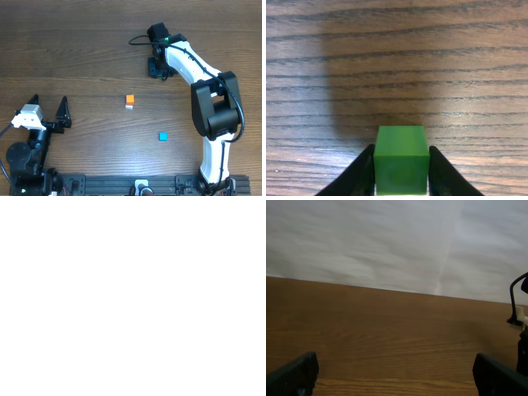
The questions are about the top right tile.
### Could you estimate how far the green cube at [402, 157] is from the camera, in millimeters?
About 82 mm.

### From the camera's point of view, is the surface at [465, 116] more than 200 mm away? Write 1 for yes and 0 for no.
0

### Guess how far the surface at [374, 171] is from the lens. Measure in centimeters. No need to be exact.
About 8 cm.

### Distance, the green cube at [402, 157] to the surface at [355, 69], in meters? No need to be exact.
About 0.05 m.

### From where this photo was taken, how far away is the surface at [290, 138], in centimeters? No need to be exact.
About 11 cm.

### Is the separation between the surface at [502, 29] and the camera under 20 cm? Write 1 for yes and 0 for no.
1

